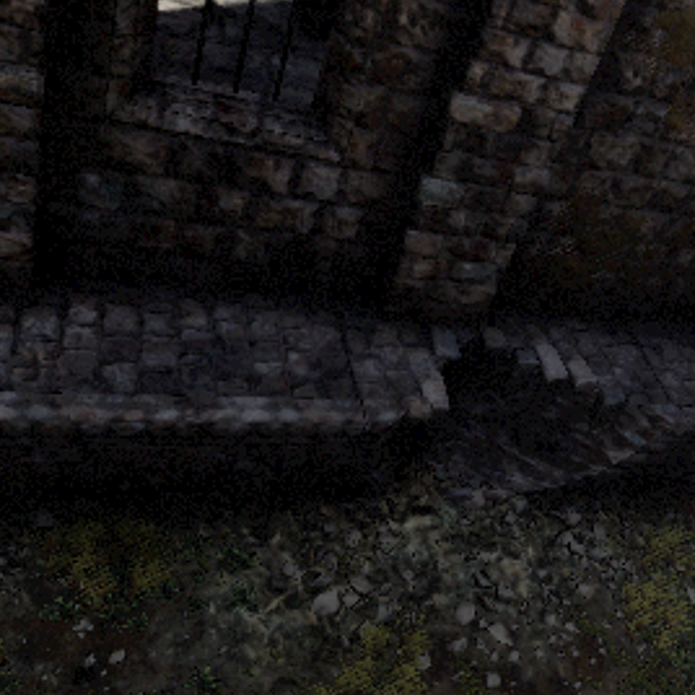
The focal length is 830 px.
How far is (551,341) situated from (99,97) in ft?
18.4

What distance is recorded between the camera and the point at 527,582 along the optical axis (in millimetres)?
8875

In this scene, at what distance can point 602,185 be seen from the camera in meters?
9.12

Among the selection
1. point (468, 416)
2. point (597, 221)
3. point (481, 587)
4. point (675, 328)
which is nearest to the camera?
point (481, 587)

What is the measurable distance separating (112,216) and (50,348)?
1339mm

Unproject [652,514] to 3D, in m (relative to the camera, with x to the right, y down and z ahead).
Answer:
(3.81, 2.09, 9.96)

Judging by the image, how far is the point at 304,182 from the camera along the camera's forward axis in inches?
335

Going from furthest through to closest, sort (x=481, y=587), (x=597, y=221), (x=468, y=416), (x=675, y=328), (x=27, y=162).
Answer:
1. (x=675, y=328)
2. (x=468, y=416)
3. (x=597, y=221)
4. (x=481, y=587)
5. (x=27, y=162)

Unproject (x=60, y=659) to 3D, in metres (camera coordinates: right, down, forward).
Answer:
(-2.09, 2.38, 7.38)

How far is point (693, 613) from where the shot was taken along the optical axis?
29.2 ft

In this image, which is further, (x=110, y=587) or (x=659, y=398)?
(x=659, y=398)

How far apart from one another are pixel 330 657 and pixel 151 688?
1451 millimetres

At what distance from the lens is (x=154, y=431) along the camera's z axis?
25.9 ft

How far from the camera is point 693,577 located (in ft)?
30.9

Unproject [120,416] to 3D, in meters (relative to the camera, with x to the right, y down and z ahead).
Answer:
(-1.81, 0.54, 7.78)

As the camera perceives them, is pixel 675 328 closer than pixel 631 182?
No

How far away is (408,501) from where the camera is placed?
30.4 ft

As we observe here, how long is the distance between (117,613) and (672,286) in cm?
738

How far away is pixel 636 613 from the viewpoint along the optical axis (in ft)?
29.2

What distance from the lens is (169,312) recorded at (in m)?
8.97

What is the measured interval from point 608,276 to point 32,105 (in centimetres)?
657

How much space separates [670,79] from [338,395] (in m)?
4.84

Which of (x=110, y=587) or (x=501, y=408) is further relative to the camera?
(x=501, y=408)
